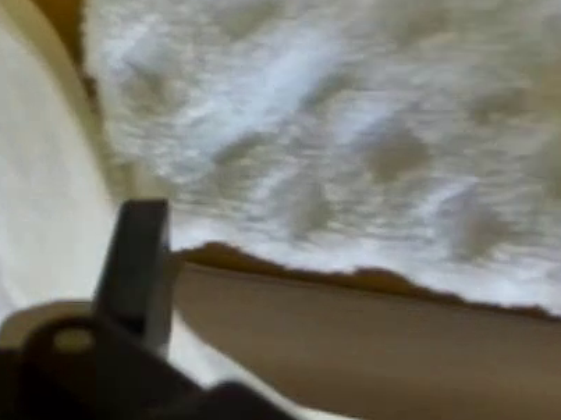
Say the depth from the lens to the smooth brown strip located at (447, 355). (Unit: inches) About 9.1 inches
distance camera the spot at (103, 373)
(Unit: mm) About 110 millimetres
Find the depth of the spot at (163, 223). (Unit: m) About 0.146 metres
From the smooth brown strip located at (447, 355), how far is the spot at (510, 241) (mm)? About 50 millimetres
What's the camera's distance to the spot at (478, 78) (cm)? About 17.9 centimetres
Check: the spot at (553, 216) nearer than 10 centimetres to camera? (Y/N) N
